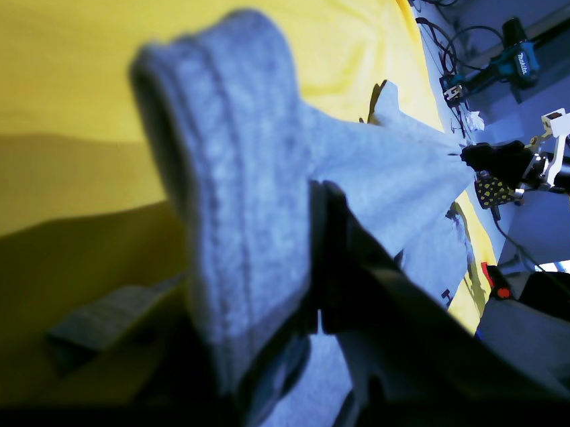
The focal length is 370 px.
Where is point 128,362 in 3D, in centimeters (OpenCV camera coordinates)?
(-2.6, 2.5, 6.0)

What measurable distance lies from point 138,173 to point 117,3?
0.10 metres

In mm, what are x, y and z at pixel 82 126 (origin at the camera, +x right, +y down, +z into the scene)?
(-95, -41, 176)

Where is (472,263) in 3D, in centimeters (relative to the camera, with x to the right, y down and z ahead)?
(36.0, 9.7, 68.7)

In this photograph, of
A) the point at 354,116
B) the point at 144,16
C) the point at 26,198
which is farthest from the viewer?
the point at 354,116

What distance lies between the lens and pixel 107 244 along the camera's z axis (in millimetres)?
171

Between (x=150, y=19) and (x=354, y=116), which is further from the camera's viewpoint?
(x=354, y=116)

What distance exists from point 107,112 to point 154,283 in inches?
3.52

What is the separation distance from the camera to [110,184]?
179 mm

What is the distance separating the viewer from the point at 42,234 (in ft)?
0.50

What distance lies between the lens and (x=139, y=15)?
0.22m

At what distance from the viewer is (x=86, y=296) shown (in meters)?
0.16

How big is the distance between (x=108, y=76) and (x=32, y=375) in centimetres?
14.4

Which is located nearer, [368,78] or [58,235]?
[58,235]

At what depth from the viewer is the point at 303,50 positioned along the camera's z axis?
380mm

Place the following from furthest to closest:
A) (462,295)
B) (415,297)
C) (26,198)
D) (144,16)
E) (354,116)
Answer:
(462,295) → (354,116) → (144,16) → (26,198) → (415,297)

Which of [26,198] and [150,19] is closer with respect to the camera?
[26,198]

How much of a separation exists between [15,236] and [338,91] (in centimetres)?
35.0

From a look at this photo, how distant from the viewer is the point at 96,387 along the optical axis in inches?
2.17

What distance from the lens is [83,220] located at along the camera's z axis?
6.53 inches

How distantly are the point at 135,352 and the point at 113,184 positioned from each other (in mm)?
136

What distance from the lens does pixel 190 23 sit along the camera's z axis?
0.25 meters

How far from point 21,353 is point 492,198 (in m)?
1.14
